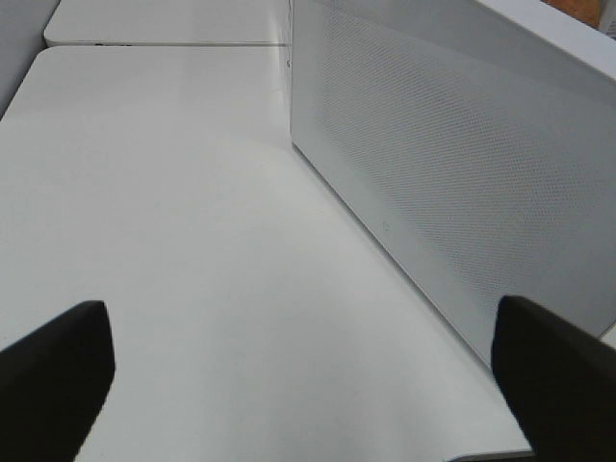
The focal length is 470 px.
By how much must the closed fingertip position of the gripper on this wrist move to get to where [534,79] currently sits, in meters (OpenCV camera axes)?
(0.117, -0.099, 0.125)

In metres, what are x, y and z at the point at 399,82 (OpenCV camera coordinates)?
(0.066, -0.091, 0.338)

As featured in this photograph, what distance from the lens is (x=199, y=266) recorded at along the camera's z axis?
0.431 meters

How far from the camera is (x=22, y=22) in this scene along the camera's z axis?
0.636 m

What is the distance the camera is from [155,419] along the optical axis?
0.344 meters

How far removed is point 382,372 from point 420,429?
47 millimetres

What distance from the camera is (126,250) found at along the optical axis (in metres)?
0.441

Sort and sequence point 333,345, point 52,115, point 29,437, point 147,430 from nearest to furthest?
point 29,437
point 147,430
point 333,345
point 52,115

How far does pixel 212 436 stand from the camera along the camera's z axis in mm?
336

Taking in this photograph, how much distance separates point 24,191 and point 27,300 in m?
0.139

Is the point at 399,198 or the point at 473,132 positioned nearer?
the point at 473,132

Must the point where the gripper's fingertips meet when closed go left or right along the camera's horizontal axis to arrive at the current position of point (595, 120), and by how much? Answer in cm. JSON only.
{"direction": "right", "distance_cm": 13.6}

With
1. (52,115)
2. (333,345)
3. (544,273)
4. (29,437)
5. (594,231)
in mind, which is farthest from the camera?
(52,115)

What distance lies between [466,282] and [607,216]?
5.24 inches

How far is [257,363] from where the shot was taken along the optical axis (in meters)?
0.372

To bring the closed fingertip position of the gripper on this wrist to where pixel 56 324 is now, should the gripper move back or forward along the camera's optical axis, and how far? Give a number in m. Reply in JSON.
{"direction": "back", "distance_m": 0.020}

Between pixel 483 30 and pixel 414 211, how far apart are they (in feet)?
0.506

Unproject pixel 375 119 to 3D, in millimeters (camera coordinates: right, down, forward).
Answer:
(56, -72, 380)

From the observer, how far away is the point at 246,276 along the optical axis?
0.424 meters

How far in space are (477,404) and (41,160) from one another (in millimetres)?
488

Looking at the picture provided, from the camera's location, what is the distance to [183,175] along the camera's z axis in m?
0.508

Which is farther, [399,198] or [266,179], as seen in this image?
[266,179]

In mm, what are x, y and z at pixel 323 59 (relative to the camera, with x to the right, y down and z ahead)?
(15, -132, 416)

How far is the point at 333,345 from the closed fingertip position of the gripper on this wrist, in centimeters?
27.3

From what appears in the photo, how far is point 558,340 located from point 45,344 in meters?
0.101

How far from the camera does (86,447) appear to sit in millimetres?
331

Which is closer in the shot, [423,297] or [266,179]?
[423,297]
